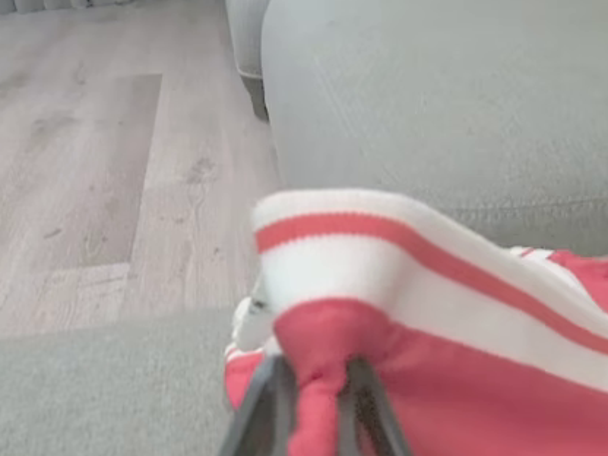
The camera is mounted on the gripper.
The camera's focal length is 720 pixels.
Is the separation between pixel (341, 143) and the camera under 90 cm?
Yes.

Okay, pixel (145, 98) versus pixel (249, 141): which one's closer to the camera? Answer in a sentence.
Pretty sure it's pixel (249, 141).

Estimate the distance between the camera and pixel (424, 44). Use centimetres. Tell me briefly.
Roughly 77.7 cm.

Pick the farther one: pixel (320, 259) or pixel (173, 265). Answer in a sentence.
The more distant is pixel (173, 265).

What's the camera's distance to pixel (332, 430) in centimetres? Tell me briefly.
Depth: 8.4 cm.

